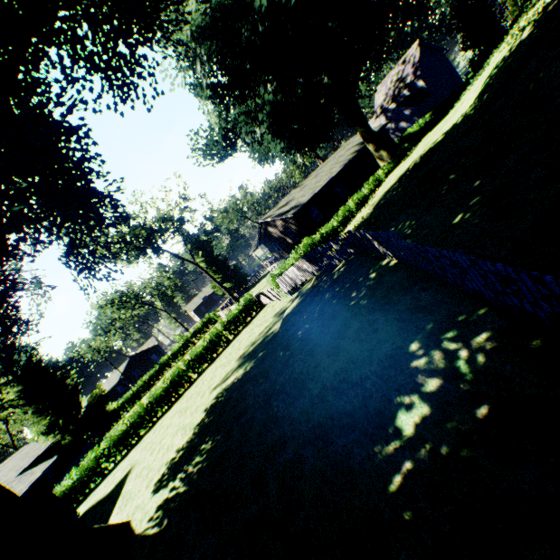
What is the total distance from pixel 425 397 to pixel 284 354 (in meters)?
7.54

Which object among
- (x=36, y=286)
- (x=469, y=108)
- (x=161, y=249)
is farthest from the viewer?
(x=161, y=249)

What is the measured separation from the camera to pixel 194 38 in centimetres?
1884

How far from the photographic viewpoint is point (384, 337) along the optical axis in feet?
24.4

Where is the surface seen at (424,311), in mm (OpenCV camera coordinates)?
(3502, 770, 6959)

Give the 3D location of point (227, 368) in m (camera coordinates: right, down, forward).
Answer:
(-3.50, 5.95, 19.34)

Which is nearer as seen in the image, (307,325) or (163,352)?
(307,325)

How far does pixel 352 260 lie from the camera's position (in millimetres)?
13039

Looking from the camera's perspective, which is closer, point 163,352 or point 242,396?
point 242,396

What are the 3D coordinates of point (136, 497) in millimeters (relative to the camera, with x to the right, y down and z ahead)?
(-6596, 9975, 13230)

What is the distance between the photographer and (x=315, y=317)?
12.4m

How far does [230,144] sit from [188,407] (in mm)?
23990

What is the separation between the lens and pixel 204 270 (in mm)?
39854

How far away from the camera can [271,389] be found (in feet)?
37.4

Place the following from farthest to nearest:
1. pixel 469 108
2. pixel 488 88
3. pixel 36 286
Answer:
pixel 36 286 > pixel 469 108 > pixel 488 88

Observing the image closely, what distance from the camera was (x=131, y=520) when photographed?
11.5 metres

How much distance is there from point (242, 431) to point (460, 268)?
8.92 metres

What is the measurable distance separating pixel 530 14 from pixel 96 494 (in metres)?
35.0

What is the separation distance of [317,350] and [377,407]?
3.76 meters

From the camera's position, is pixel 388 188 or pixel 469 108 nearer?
pixel 469 108

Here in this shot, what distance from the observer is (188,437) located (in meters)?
14.3

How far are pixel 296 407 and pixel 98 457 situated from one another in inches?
858

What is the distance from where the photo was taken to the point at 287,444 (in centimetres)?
783
